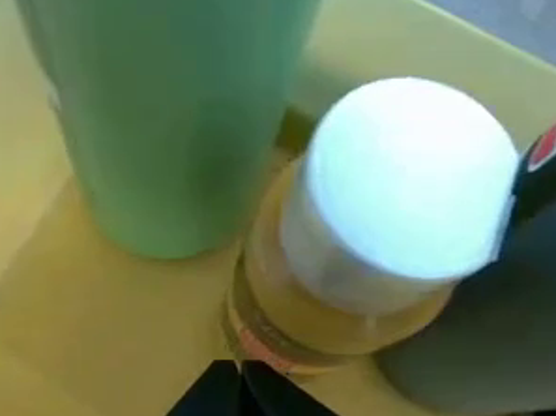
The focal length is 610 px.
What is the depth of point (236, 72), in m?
0.086
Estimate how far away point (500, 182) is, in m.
0.074
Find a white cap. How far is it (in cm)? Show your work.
Location: (397, 207)
Endpoints: (358, 311), (447, 87)
Size in pixels = sqrt((447 - 358)**2 + (311 - 87)**2) = 241 px
Actual size ~ 3.1 cm
Distance from the camera = focal length * actual size / size in pixels = 610 * 3.1 / 241 = 7.8 cm
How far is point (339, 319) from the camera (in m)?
0.091
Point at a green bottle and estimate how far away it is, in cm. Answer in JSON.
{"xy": [169, 32], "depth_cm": 7.6}
